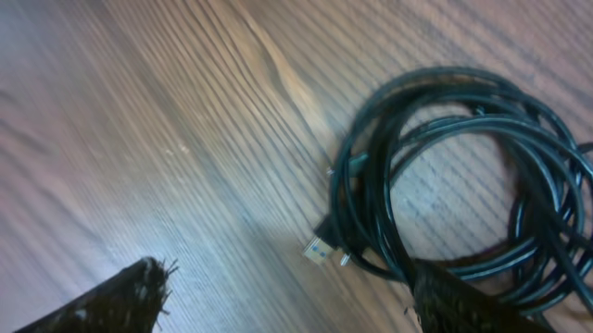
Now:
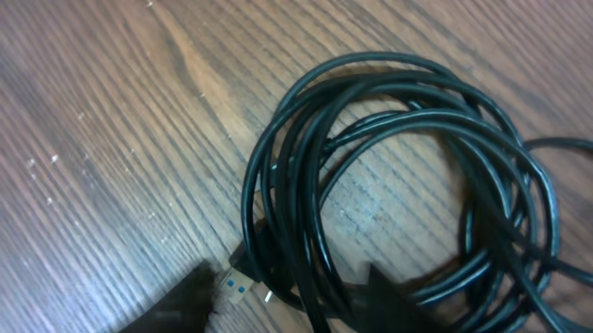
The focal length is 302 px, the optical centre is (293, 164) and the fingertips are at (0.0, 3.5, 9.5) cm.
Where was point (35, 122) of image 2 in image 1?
[169, 121]
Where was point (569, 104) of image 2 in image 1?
out of view
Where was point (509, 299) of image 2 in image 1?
[550, 278]
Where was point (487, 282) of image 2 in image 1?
[535, 263]
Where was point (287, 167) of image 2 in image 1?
[362, 162]
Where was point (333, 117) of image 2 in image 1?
[402, 123]
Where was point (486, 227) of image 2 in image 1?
[536, 218]
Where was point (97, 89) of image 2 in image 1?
[212, 96]
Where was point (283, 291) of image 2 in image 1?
[357, 255]
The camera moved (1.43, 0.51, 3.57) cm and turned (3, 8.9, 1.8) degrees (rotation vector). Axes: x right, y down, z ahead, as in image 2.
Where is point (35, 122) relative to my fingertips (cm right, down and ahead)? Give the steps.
Same point in image 1: (169, 121)
Lens distortion: small
With the camera's turn undone = (169, 121) rotated by (-3, -8.9, -1.8) degrees = (110, 139)
Parallax in x = 110 − 35 = 75 px
Pixels from centre = 110 − 293 = -183 px
Depth = (focal length × move right − pixels from centre × move ahead) ÷ parallax = (302 × 1.43 − (-183) × 3.57) ÷ 75 = (431.86 − (-653.31)) ÷ 75 = 1085.17 ÷ 75 = 14.5 cm
Right of the camera ≈ -12.6 cm
Down from the camera ≈ -2.1 cm
Offset = (right, down, depth) − fingertips = (-12.6, -2.1, 14.5) − (0.0, 3.5, 9.5) = (-12.6, -5.6, 5.0) cm
Between the fingers? no
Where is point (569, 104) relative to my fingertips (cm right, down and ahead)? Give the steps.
Same point in image 1: out of view, so can't triangulate
Estimated depth ≈ 15.1 cm
Right of the camera ≈ 14.0 cm
Down from the camera ≈ -3.0 cm
Offset = (right, down, depth) − fingertips = (14.0, -3.0, 15.1) − (0.0, 3.5, 9.5) = (14.0, -6.5, 5.6) cm
Between the fingers? no
